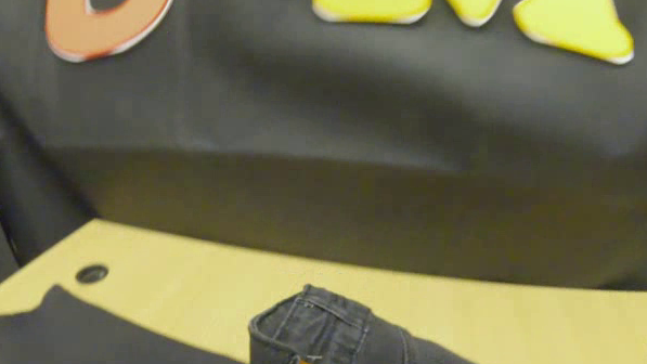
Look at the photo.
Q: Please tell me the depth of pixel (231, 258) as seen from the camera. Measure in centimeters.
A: About 45.8 cm from the camera.
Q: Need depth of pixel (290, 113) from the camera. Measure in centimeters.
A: About 38.9 cm from the camera.
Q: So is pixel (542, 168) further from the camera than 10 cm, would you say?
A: Yep.
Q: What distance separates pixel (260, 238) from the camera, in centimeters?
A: Close to 47.1 cm.
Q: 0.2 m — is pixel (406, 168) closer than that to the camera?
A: Nope.
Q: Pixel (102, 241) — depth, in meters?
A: About 0.461 m from the camera.
